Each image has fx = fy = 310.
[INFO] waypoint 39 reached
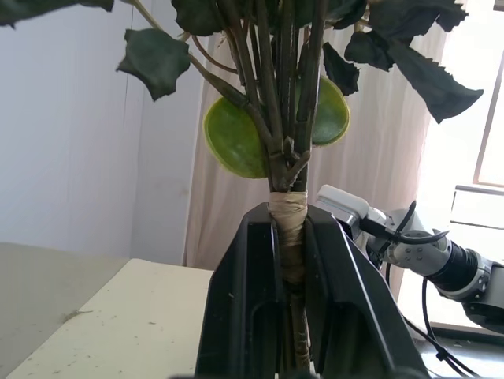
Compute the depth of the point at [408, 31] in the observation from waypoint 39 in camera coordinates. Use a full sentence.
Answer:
As far as I can tell, the point at [408, 31] in the observation from waypoint 39 is 9.8 centimetres from the camera.
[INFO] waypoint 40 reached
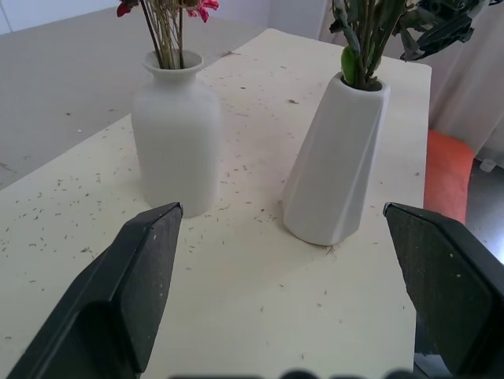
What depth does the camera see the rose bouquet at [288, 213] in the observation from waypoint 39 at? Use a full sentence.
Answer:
In camera coordinates, the rose bouquet at [288, 213] in the observation from waypoint 39 has a depth of 8.5 centimetres.
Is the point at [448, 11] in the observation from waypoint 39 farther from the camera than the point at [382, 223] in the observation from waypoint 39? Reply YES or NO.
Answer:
NO
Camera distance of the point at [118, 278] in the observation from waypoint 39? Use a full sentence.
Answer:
The distance between the lens and the point at [118, 278] in the observation from waypoint 39 is 63.4 centimetres.
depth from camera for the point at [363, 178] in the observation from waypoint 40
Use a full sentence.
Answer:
The distance from the camera to the point at [363, 178] in the observation from waypoint 40 is 24.8 centimetres.
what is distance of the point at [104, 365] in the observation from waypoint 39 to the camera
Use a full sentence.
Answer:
The scene depth at the point at [104, 365] in the observation from waypoint 39 is 39.3 centimetres.
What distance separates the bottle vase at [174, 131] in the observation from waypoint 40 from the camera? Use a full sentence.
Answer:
The range from the camera to the bottle vase at [174, 131] in the observation from waypoint 40 is 23.5 centimetres.
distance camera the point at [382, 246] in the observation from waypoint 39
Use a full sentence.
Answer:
The point at [382, 246] in the observation from waypoint 39 appears at a camera distance of 34.2 centimetres.
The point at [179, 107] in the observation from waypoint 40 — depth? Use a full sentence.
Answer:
Relative to the camera, the point at [179, 107] in the observation from waypoint 40 sits at a depth of 22.8 centimetres.
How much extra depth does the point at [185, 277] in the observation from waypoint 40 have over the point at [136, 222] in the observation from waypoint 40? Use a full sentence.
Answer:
How much farther the point at [185, 277] in the observation from waypoint 40 is than the point at [136, 222] in the observation from waypoint 40 from the camera: 17.2 centimetres.
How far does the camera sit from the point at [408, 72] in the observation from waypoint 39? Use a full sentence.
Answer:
The camera sees the point at [408, 72] in the observation from waypoint 39 at a depth of 10.7 centimetres.
